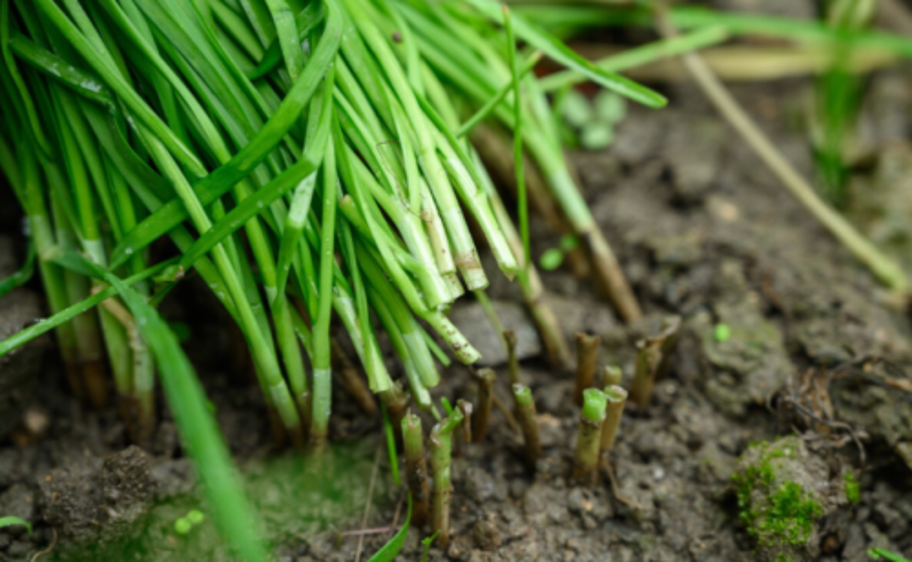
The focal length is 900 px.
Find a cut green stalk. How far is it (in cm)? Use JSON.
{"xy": [325, 309], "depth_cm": 19.9}
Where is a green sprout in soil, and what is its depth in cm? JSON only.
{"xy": [444, 469], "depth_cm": 20.4}
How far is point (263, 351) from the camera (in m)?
0.20
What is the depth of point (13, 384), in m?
0.22
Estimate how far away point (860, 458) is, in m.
0.23
